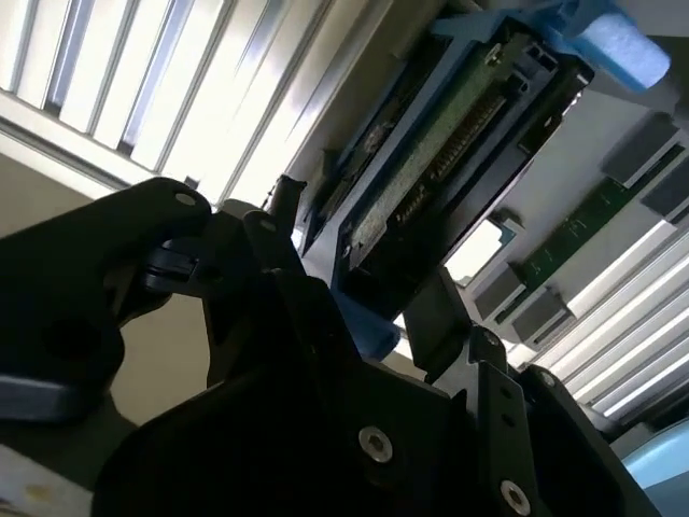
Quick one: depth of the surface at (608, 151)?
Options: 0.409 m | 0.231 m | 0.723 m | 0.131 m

0.231 m

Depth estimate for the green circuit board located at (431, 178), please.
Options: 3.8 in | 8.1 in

3.8 in

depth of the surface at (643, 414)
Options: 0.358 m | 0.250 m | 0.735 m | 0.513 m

0.358 m

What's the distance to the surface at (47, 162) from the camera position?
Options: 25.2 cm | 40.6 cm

25.2 cm

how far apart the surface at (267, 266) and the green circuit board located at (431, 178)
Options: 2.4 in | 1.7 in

1.7 in

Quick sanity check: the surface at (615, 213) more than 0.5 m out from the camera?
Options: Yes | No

No

